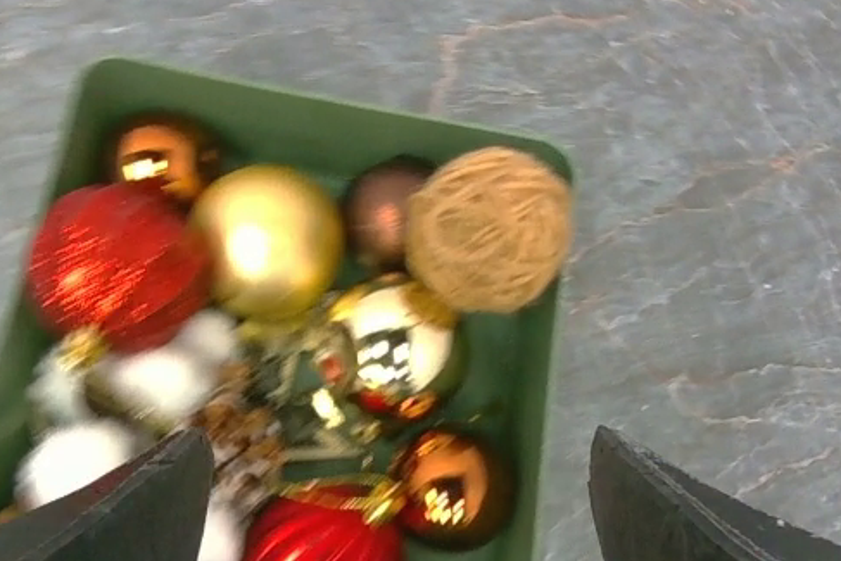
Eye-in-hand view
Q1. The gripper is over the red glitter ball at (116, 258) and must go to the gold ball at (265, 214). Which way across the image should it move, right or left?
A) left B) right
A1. B

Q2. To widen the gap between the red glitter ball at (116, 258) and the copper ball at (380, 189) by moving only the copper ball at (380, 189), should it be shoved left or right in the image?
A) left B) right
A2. B

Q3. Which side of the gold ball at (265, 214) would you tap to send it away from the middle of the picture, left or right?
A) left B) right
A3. B

